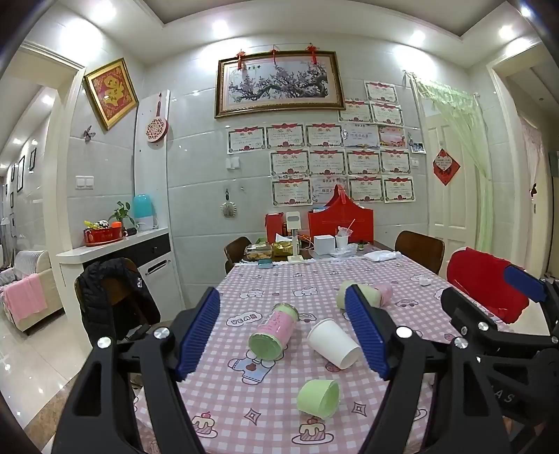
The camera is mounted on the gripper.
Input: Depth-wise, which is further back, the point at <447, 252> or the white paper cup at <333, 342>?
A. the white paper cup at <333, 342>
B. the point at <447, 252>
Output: B
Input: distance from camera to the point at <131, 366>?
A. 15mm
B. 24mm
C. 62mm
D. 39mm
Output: C
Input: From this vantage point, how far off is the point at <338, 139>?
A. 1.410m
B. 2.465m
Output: A
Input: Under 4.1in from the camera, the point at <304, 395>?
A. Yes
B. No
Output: B
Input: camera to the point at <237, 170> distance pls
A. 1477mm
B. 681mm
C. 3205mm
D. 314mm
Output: A
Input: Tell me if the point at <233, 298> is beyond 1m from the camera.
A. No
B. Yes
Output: A
